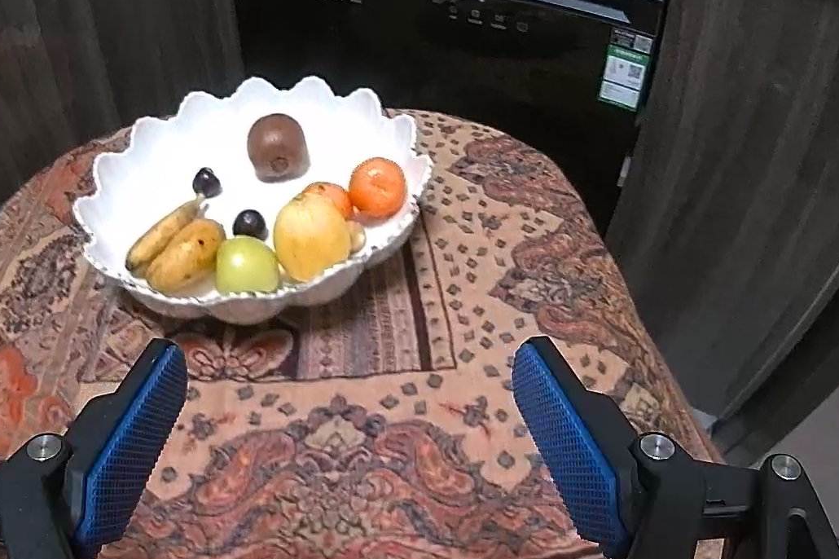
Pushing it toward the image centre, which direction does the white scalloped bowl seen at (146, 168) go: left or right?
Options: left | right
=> right
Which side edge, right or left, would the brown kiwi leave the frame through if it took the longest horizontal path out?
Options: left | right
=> right
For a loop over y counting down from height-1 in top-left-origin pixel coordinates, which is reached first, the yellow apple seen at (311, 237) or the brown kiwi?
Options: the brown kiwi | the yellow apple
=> the yellow apple
